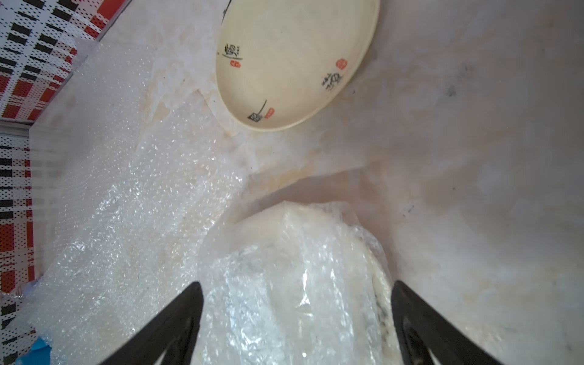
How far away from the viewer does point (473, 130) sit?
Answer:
12.7 centimetres
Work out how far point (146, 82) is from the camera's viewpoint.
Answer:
30.1 centimetres
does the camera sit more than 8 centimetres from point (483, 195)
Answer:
Yes
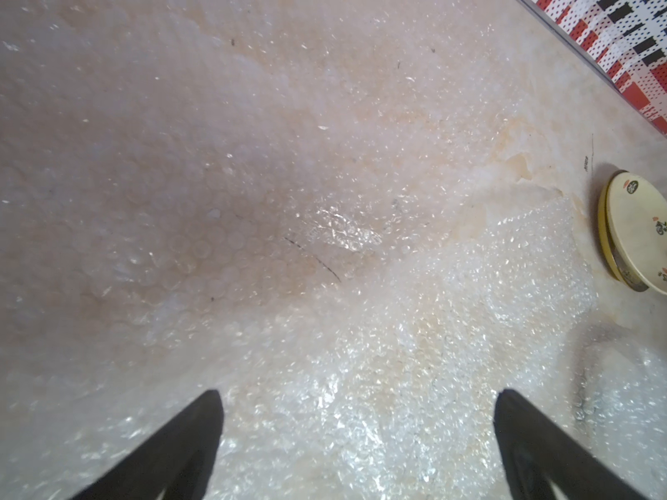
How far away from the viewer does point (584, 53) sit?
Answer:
40.6 centimetres
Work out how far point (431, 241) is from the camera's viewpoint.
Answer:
22.4 centimetres
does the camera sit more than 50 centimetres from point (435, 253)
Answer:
No
